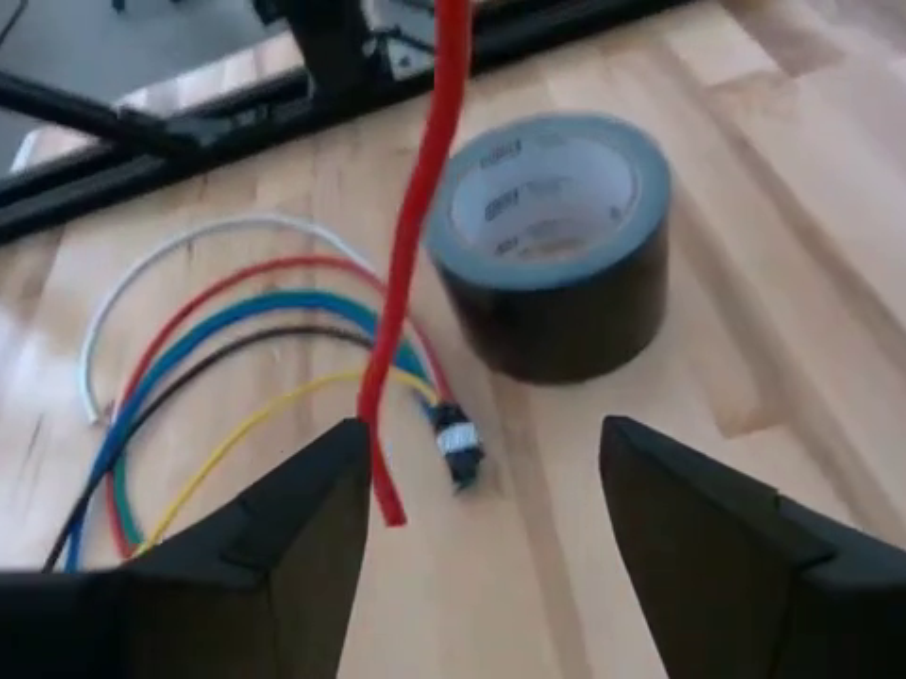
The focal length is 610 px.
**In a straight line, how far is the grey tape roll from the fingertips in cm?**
around 21.8 cm

